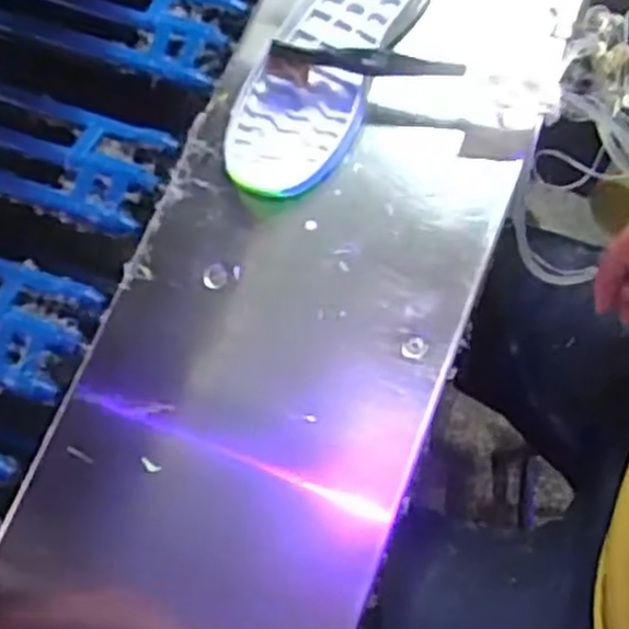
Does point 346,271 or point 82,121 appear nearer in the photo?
point 346,271

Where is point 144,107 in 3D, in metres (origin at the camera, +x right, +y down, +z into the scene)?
(-0.143, -0.174, 0.703)

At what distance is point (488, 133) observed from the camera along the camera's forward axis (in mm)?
605

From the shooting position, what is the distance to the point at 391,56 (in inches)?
22.93

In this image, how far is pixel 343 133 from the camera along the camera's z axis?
59.7 cm

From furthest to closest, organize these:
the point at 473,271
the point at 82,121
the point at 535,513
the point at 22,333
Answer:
the point at 535,513
the point at 82,121
the point at 22,333
the point at 473,271

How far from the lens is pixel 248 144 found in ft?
1.988

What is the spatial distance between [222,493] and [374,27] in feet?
1.502

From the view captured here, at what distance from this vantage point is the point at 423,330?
55.2 cm

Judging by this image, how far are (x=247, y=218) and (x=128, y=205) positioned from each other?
0.114 m

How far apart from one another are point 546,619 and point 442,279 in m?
0.252

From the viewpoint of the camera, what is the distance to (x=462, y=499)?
1159 mm

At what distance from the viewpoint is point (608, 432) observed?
61.6cm

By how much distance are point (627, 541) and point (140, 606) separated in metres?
0.432

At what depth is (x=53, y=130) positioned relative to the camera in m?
0.688

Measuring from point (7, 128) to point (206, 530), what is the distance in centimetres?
39.6

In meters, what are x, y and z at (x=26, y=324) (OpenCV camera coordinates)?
(-0.214, 0.008, 0.618)

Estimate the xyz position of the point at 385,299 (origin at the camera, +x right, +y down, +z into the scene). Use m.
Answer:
(0.049, -0.010, 0.561)

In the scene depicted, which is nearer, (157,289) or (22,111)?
(157,289)

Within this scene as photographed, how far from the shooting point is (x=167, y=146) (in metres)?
0.666

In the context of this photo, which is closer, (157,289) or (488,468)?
(157,289)

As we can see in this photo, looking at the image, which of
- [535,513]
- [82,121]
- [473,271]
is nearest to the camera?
[473,271]

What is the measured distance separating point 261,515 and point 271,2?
0.479 meters
